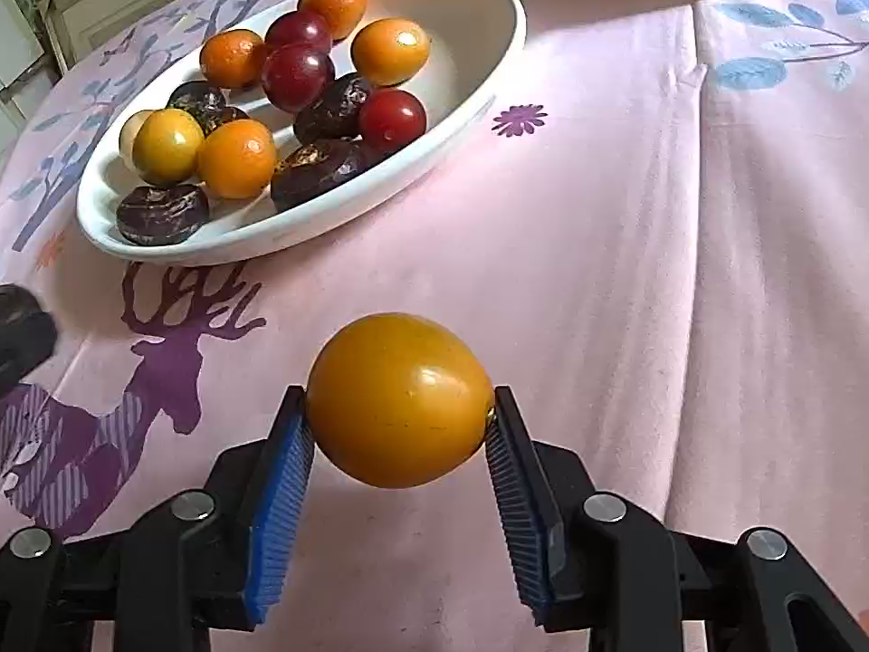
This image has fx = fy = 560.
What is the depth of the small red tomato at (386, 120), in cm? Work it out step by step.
Real span: about 2.7 cm
Opposite edges: (361, 134), (420, 102)
Span in the image = sqrt((420 - 361)^2 + (134 - 102)^2) = 67 px
Distance from the camera = focal length * real span / span in the image = 560 * 2.7 / 67 = 22.6 cm
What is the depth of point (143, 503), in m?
0.171
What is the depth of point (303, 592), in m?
0.135
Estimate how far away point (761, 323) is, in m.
0.138
